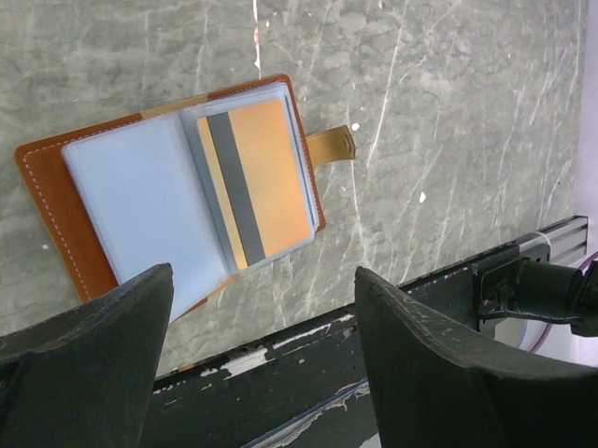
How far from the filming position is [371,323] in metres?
0.121

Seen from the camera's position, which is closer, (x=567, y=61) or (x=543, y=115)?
(x=543, y=115)

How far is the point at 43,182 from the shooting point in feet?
0.518

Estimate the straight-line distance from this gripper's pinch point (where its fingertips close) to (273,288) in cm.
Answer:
11.7

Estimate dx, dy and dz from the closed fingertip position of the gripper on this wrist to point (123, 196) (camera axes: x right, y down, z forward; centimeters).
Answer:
(-6.4, -3.1, 2.6)

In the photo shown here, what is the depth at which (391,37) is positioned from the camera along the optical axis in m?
0.316

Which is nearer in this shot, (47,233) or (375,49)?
(47,233)

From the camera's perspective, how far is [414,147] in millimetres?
350

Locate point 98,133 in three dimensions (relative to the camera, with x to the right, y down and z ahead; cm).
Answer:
(-8.6, -3.9, 16.8)

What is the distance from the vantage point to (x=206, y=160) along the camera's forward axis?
8.12 inches

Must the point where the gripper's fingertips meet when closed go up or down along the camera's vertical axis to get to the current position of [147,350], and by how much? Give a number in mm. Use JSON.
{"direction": "down", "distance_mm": 19}

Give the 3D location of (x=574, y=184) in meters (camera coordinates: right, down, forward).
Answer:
(0.424, -0.061, 0.640)

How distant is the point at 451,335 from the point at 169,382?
18.5 centimetres

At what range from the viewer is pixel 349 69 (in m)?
0.290

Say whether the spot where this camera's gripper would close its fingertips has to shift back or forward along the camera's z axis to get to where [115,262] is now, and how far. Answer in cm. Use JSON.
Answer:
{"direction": "forward", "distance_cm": 2.3}

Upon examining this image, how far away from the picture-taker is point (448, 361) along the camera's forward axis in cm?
6.9

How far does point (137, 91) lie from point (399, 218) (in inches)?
9.10

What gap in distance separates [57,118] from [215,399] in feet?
0.581

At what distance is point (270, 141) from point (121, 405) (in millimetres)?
162

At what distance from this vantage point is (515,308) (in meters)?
0.482

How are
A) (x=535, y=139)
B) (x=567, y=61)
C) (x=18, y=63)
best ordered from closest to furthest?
(x=18, y=63)
(x=535, y=139)
(x=567, y=61)

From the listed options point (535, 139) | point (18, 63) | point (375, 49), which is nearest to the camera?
point (18, 63)

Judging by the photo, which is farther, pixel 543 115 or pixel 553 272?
pixel 543 115

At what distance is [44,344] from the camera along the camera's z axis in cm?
7.3

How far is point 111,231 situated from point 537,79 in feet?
1.758

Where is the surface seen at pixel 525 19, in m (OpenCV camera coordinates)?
(0.256, -0.233, 0.468)

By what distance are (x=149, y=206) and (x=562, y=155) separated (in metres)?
0.608
